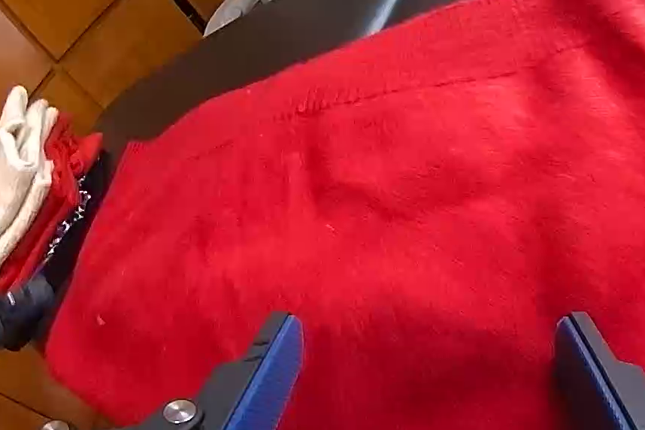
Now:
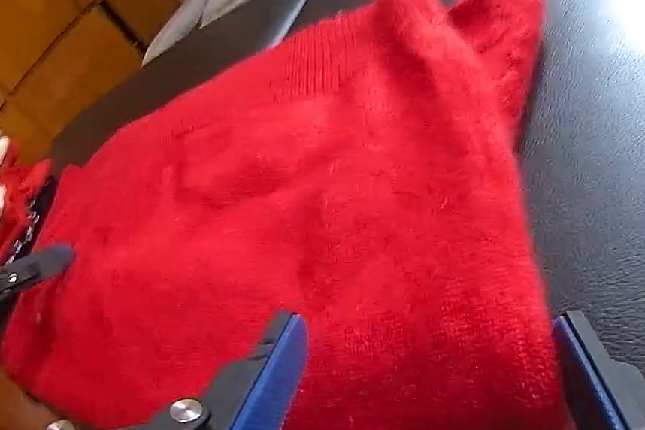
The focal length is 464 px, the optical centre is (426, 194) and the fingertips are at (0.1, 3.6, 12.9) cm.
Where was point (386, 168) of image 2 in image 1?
[634, 173]
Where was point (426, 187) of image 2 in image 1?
out of view
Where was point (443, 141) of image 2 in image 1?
out of view
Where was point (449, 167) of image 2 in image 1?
out of view
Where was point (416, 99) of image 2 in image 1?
out of view
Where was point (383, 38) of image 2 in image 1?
[580, 23]
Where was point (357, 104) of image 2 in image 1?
[567, 96]
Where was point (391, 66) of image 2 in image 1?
[603, 56]
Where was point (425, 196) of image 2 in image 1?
out of view
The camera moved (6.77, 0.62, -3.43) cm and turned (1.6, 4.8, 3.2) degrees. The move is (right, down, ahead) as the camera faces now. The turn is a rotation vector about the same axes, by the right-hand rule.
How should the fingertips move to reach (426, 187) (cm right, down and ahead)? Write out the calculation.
Match in image 1: out of view, so can't triangulate
Estimated depth ≈ 15.3 cm
Right of the camera = (x − centre x) × depth ÷ focal length = (426 − 426) × 15.3 ÷ 464 = 0.0 cm
Down from the camera = (y − centre y) × depth ÷ focal length = (187 − 194) × 15.3 ÷ 464 = -0.2 cm
Offset = (right, down, depth) − fingertips = (0.0, -0.2, 15.3) − (0.1, 3.6, 12.9) = (-0.1, -3.8, 2.4) cm
Would the fingertips close on that exact spot? no
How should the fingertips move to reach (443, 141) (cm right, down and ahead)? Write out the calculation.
Match in image 1: out of view, so can't triangulate
Estimated depth ≈ 16.1 cm
Right of the camera = (x − centre x) × depth ÷ focal length = (443 − 426) × 16.1 ÷ 464 = 0.6 cm
Down from the camera = (y − centre y) × depth ÷ focal length = (141 − 194) × 16.1 ÷ 464 = -1.8 cm
Offset = (right, down, depth) − fingertips = (0.6, -1.8, 16.1) − (0.1, 3.6, 12.9) = (0.5, -5.4, 3.2) cm
Would the fingertips close on that exact spot? no
